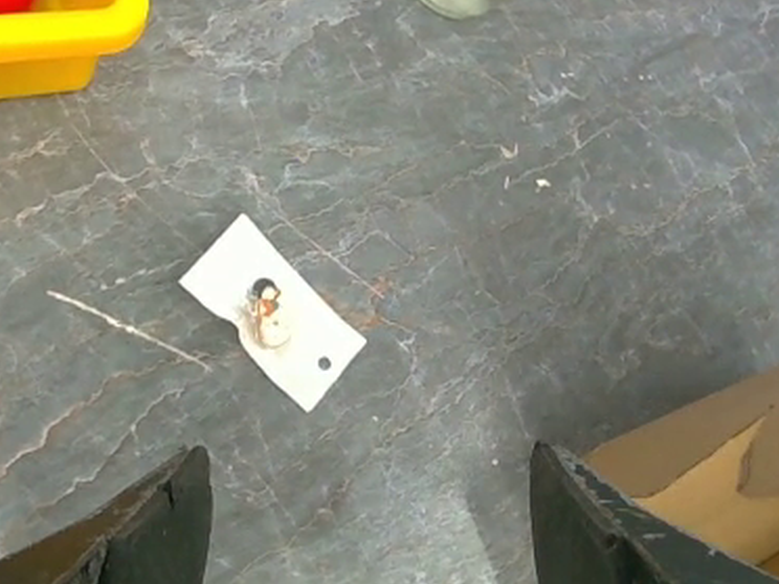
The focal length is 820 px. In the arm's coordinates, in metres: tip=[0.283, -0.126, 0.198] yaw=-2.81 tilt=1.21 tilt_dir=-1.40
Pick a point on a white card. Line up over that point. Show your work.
White card: at (321, 346)
Where the gripper would land: (177, 551)
Gap right in the picture ≈ 0.056 m
Gap up in the picture ≈ 0.090 m
Picture right, in the arm's axes = (cos(yaw), sin(yaw)) = (cos(-2.81), sin(-2.81)) = (-0.946, -0.326)
Picture up, in the arm's axes = (-sin(yaw), cos(yaw)) = (0.326, -0.946)
Move = gap right × picture right + gap up × picture up = 0.056 × (-0.946, -0.326) + 0.090 × (0.326, -0.946) = (-0.024, -0.103) m
Goal = tip + move = (0.283, -0.126) + (-0.024, -0.103) = (0.259, -0.229) m
Distance to move = √((-0.024)² + (-0.103)²) = 0.106 m
Already lined up (within 0.02 m)? 0.106 ≥ 0.02, so no
